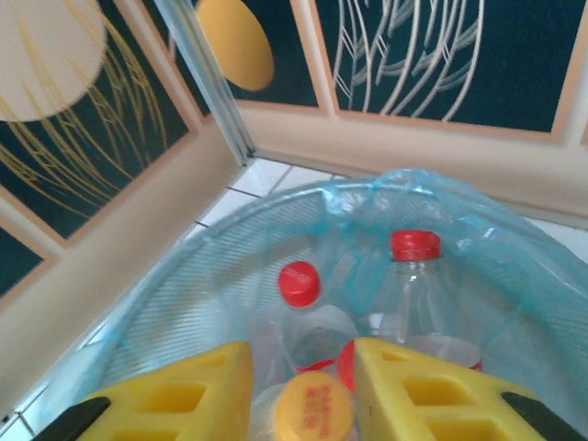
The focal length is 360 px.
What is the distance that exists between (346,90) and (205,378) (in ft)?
1.878

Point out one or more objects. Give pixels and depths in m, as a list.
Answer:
- bin (175, 312): 0.234 m
- blue bag (441, 211): 0.205 m

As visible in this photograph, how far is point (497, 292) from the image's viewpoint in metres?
0.196

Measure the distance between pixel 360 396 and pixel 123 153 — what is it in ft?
2.182

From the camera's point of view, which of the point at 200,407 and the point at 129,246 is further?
the point at 129,246

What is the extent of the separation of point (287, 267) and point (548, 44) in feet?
1.224

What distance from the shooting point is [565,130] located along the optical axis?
43.5cm

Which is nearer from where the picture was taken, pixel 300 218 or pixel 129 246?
pixel 300 218

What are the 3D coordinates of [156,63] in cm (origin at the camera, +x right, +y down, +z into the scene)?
(-24.6, -28.8, 64.7)

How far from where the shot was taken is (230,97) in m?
0.757

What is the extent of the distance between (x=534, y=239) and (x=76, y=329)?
72.4cm

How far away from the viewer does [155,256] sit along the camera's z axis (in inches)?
28.66

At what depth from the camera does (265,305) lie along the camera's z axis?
28.9 cm

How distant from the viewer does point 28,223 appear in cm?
55.5

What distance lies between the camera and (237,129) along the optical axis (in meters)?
0.808

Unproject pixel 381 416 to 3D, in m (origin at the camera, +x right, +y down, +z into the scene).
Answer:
(0.016, 0.035, 0.065)

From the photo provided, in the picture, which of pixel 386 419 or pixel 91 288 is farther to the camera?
pixel 91 288

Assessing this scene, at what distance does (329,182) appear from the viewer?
0.248 metres
